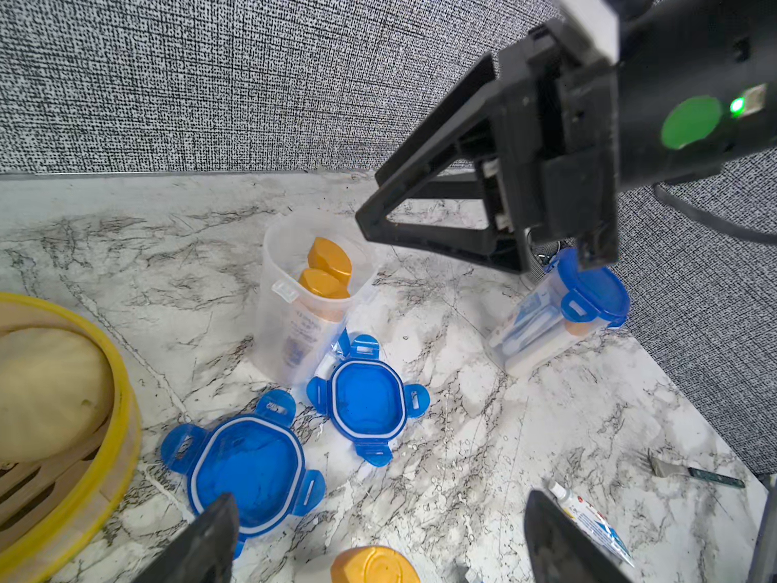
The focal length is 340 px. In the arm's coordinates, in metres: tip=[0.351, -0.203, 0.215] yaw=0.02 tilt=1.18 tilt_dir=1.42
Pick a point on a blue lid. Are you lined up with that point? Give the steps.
Blue lid: pixel (597, 297)
Where the gripper would land if it went straight down: (266, 567)
Offset right in the image ≈ 0.256 m
Offset up in the image ≈ 0.201 m
Image right, in the arm's axes = (cos(yaw), sin(yaw)) = (cos(0.02), sin(0.02)) = (1.000, 0.020)
Image up, in the arm's axes = (-sin(yaw), cos(yaw)) = (-0.020, 1.000)
Move = offset right × image right + offset up × image up = 0.256 × (1.000, 0.020) + 0.201 × (-0.020, 1.000) = (0.252, 0.206) m
New position = tip + move = (0.351, -0.203) + (0.252, 0.206) = (0.603, 0.003) m
Length of the move = √(0.252² + 0.206²) = 0.325 m
Lined up (within 0.02 m)? 0.325 ≥ 0.02, so no
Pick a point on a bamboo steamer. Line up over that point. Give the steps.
Bamboo steamer: pixel (22, 515)
Where the gripper would land if it went straight down: (266, 567)
Offset right in the image ≈ -0.142 m
Offset up in the image ≈ 0.017 m
Image right, in the arm's axes = (cos(yaw), sin(yaw)) = (cos(0.02), sin(0.02)) = (1.000, 0.020)
Image up, in the arm's axes = (-sin(yaw), cos(yaw)) = (-0.020, 1.000)
Move = offset right × image right + offset up × image up = -0.142 × (1.000, 0.020) + 0.017 × (-0.020, 1.000) = (-0.142, 0.014) m
New position = tip + move = (0.351, -0.203) + (-0.142, 0.014) = (0.209, -0.189) m
Length of the move = √((-0.142)² + 0.014²) = 0.143 m
Lined up before moving (within 0.02 m)? 0.143 ≥ 0.02, so no
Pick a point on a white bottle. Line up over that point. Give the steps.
White bottle: pixel (368, 577)
Where the gripper would land if it went straight down: (266, 567)
Offset right in the image ≈ 0.032 m
Offset up in the image ≈ -0.011 m
Image right, in the arm's axes = (cos(yaw), sin(yaw)) = (cos(0.02), sin(0.02)) = (1.000, 0.020)
Image up, in the arm's axes = (-sin(yaw), cos(yaw)) = (-0.020, 1.000)
Move = offset right × image right + offset up × image up = 0.032 × (1.000, 0.020) + (-0.011) × (-0.020, 1.000) = (0.032, -0.010) m
New position = tip + move = (0.351, -0.203) + (0.032, -0.010) = (0.383, -0.213) m
Length of the move = √(0.032² + (-0.010)²) = 0.034 m
Lined up before moving (within 0.02 m)? 0.034 ≥ 0.02, so no
